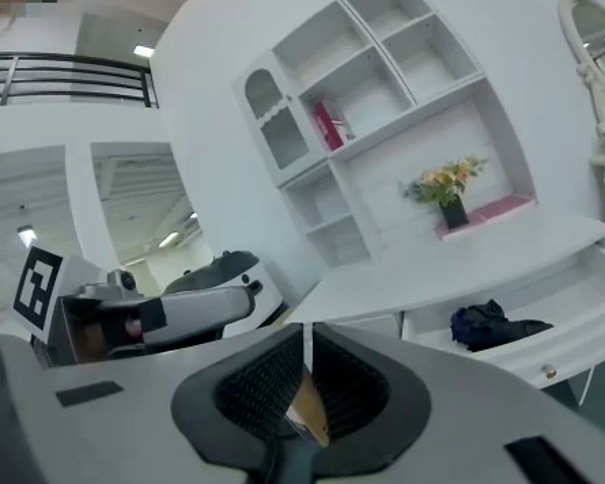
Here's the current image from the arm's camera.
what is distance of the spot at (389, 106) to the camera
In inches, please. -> 32.0in
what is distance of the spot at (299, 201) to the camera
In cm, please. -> 101.7cm
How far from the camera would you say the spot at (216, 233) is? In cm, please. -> 162.7cm
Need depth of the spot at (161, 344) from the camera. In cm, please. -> 12.6cm
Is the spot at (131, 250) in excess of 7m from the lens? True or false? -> false
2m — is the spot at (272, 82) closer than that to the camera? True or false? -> true
